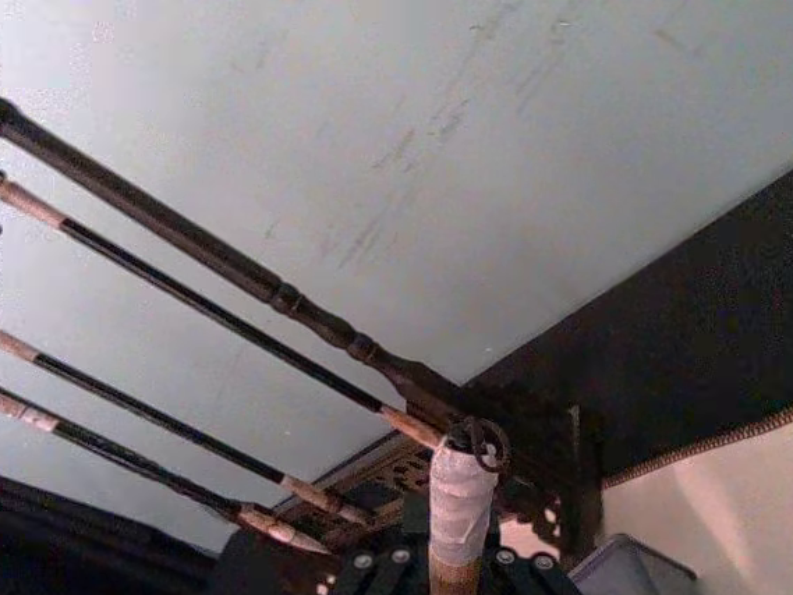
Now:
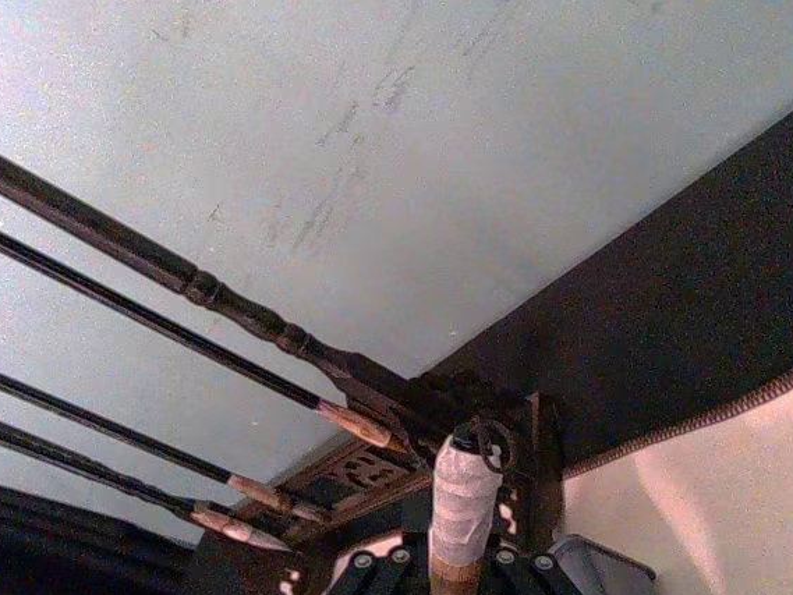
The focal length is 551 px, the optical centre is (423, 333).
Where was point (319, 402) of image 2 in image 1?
[382, 406]
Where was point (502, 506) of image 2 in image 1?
[547, 511]
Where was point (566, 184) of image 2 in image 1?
[606, 210]
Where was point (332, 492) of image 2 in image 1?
[377, 496]
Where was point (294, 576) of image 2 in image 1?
[331, 579]
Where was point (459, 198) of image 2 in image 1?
[503, 221]
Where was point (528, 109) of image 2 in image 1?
[574, 140]
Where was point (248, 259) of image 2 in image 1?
[298, 274]
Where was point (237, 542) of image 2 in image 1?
[279, 544]
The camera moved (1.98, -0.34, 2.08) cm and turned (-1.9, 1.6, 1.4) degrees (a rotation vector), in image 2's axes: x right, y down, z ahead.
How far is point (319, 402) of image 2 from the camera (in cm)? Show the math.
Match in image 1: (382, 406)
Lens distortion: small
Corrected for the turn = (382, 406) rotated by (1.9, -1.6, -1.4) degrees = (368, 389)
Disparity in x = 368 - 319 = 49 px
Pixels from centre = 368 - 423 = -55 px
Depth = (focal length × move right - pixels from centre × move ahead) / disparity = (551 × 1.98 - (-55) × 2.08) / 49 = (1090.98 - (-114.4)) / 49 = 1205.38 / 49 = 24.6 cm
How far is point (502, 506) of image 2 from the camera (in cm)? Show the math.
Match in image 1: (547, 511)
Lens distortion: small
Corrected for the turn = (547, 511) rotated by (1.9, -1.6, -1.4) degrees = (534, 487)
Disparity in x = 534 - 502 = 32 px
Pixels from centre = 534 - 423 = 111 px
Depth = (focal length × move right - pixels from centre × move ahead) / disparity = (551 × 1.98 - 111 × 2.08) / 32 = (1090.98 - 230.88) / 32 = 860.1 / 32 = 26.9 cm
